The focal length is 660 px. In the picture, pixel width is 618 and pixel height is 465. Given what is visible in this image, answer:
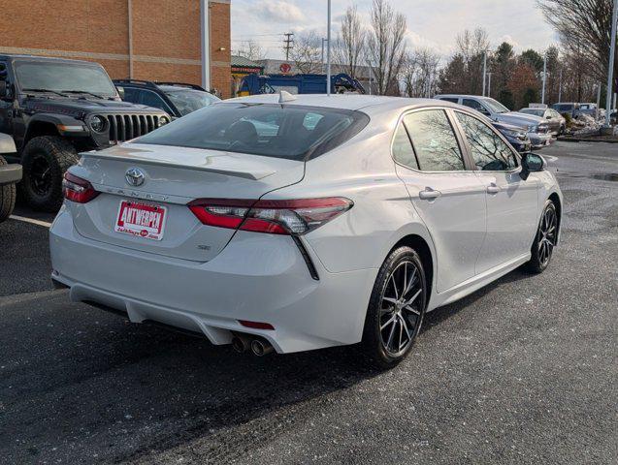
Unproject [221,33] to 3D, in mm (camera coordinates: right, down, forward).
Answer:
(-5393, -12313, 40844)

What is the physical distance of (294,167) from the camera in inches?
133

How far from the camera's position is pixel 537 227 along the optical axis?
576 centimetres

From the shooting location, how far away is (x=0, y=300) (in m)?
4.96

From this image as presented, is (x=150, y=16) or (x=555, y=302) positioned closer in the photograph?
(x=555, y=302)

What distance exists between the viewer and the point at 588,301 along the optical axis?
530cm

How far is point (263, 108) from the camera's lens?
4.34m

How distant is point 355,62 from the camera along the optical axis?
4547 cm

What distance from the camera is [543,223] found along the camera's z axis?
597 cm

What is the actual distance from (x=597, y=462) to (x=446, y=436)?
65 centimetres

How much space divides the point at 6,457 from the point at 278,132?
2.19 m

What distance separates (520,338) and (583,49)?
34.4m

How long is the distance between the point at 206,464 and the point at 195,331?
68 centimetres

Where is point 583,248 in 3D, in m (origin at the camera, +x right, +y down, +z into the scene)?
(3.05, 0.18, 7.35)

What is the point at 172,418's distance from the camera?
126 inches

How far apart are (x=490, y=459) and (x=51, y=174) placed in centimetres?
684

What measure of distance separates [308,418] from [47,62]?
26.4 feet

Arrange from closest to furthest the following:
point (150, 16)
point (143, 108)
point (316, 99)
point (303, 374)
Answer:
point (303, 374), point (316, 99), point (143, 108), point (150, 16)

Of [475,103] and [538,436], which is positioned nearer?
[538,436]

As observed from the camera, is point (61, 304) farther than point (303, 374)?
Yes

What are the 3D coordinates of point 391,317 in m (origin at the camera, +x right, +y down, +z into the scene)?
(0.47, 0.48, 3.74)

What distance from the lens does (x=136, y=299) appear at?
11.0 feet

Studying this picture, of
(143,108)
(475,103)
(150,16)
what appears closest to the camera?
(143,108)
